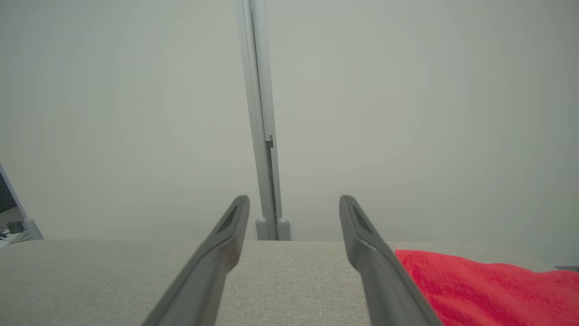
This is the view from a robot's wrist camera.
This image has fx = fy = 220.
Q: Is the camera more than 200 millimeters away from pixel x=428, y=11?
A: yes
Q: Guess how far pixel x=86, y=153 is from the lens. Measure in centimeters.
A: roughly 71.8 centimeters
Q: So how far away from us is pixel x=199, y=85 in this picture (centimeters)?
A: roughly 60.4 centimeters
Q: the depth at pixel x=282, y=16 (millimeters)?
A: roughly 523 millimeters
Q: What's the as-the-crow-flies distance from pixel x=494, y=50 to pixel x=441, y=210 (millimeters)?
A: roughly 408 millimeters
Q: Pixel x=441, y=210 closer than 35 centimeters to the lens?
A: no
